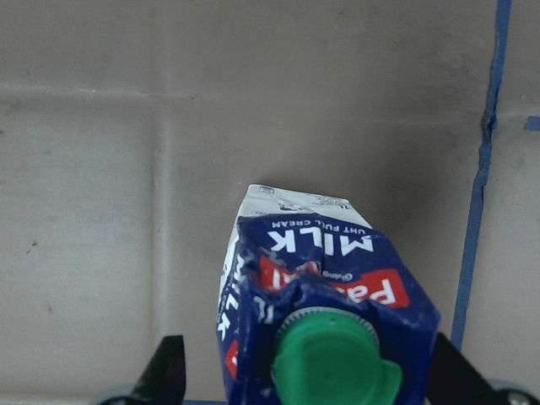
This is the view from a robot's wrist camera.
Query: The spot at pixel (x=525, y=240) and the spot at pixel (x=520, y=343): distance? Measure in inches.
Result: 3.4 in.
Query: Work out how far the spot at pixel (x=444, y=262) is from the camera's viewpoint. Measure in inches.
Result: 11.7 in.
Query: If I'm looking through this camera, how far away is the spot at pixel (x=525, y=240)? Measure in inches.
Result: 11.6 in.
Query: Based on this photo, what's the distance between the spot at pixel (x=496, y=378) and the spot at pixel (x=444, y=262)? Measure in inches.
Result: 4.3 in.
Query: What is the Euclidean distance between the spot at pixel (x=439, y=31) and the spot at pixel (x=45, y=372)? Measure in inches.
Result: 15.2 in.
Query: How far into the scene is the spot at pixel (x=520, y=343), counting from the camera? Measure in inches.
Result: 12.1 in.
